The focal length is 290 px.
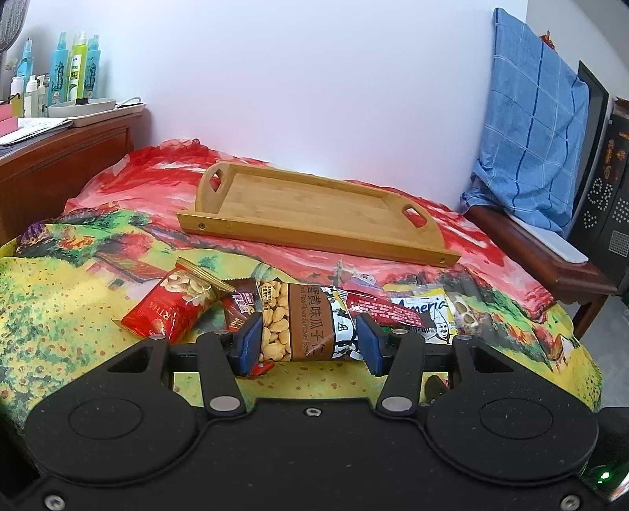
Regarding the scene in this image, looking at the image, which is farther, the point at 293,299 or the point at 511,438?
the point at 293,299

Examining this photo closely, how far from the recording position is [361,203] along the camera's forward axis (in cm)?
53.9

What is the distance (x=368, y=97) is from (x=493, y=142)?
37.9cm

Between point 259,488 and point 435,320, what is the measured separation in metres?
0.260

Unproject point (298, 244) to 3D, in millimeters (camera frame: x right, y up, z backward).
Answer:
(-17, 4, -349)

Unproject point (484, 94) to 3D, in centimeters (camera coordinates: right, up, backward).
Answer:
(50.6, 45.2, -67.2)

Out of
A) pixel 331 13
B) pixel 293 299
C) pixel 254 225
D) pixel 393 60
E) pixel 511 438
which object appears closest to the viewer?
pixel 511 438

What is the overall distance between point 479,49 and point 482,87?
12.2cm

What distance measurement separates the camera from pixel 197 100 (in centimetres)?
65.3

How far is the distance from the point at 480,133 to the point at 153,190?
2.834 ft

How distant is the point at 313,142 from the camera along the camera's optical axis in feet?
2.420

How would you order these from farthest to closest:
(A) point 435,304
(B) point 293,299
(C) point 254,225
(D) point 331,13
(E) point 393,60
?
(E) point 393,60, (D) point 331,13, (C) point 254,225, (A) point 435,304, (B) point 293,299

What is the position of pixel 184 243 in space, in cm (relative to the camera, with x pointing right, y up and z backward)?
(-14.5, 0.5, -31.1)

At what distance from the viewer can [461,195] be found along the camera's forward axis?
0.827 meters

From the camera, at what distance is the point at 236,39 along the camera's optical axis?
1.909 ft

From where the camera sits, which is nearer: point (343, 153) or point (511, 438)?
point (511, 438)

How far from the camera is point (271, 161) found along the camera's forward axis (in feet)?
2.473

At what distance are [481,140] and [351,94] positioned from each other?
42.2cm

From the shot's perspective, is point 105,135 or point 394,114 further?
point 394,114

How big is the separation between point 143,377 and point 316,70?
29.63 inches

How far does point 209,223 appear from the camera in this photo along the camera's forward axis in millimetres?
320

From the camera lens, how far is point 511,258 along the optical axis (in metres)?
0.575

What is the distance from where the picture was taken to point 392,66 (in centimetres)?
64.0
